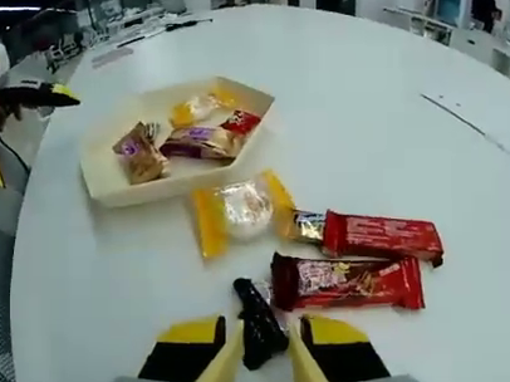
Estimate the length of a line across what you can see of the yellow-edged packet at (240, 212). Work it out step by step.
Real span ~ 6.8 cm
Edges: (197, 226), (291, 198)
Span in pixels = sqrt((291 - 197)**2 + (226 - 198)**2) = 98 px
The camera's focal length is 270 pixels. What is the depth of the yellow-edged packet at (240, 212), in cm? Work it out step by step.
Distance from the camera = focal length * real span / span in pixels = 270 * 6.8 / 98 = 18.7 cm
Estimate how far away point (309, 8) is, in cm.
256.8
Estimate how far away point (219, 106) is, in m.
0.294
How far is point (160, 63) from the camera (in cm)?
52.2
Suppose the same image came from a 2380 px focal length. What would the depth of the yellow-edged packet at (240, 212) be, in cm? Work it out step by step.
Distance from the camera = focal length * real span / span in pixels = 2380 * 6.8 / 98 = 165.1 cm
